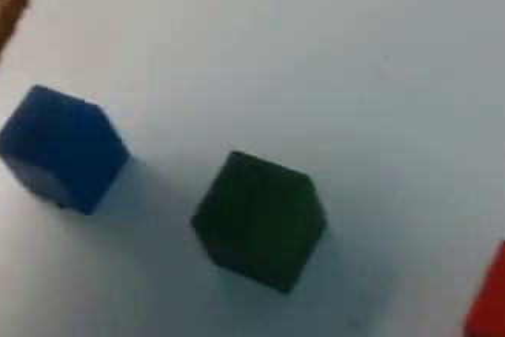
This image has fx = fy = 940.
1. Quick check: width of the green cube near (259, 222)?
About 6.7 cm
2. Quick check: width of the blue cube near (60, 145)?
About 7.1 cm
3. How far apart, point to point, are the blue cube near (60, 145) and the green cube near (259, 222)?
About 13.0 cm
